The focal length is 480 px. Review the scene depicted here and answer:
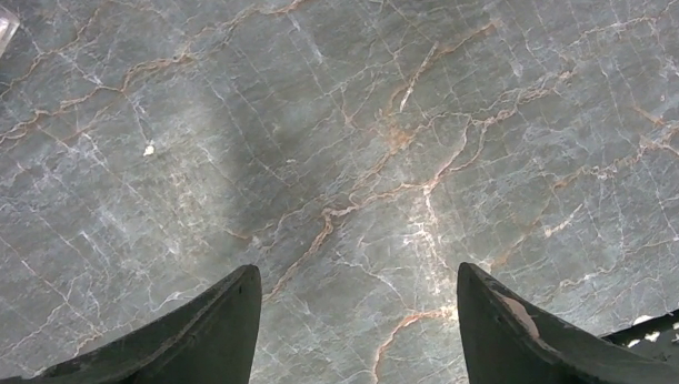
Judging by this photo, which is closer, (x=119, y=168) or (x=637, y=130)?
(x=119, y=168)

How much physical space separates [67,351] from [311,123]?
147mm

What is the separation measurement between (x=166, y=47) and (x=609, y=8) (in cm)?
20.0

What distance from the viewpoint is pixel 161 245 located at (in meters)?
0.211

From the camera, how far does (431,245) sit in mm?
228

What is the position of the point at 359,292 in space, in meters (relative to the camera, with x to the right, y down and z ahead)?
(0.010, 0.048, 0.227)

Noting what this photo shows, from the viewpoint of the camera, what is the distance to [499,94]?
22.2cm

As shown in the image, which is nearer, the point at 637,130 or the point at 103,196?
the point at 103,196

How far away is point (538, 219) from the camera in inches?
9.19

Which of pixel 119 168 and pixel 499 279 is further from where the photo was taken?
pixel 499 279

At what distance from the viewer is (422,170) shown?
0.729 ft

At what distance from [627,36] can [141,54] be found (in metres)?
0.220

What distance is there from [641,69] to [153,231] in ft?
0.792

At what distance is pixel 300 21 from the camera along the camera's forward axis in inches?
8.09

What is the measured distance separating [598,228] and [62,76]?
0.254 metres

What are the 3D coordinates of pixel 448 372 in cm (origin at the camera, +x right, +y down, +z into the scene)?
(5.6, 9.3, 24.0)

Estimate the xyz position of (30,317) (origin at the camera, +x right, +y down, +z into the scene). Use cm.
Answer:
(-13.2, 5.4, 20.8)

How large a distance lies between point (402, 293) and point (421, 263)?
0.017 metres

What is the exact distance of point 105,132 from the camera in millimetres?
201

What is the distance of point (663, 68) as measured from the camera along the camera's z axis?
0.759ft

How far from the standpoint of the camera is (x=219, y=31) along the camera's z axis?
20.2cm
